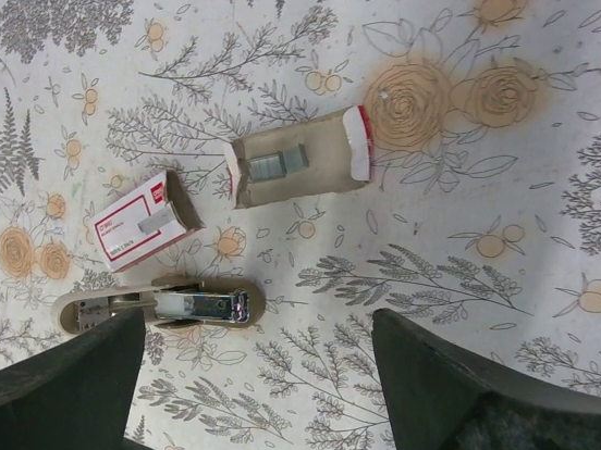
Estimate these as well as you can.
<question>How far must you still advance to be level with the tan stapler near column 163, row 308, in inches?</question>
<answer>about 2.3 in</answer>
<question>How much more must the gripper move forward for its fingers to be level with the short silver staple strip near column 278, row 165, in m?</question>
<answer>about 0.104 m</answer>
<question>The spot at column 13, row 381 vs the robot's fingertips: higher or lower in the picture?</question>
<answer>lower</answer>
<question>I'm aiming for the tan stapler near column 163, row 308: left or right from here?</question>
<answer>left</answer>
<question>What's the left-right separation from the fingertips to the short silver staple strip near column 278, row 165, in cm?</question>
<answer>1.0 cm to the right</answer>
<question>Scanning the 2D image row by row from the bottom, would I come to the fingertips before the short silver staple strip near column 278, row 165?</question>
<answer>yes</answer>
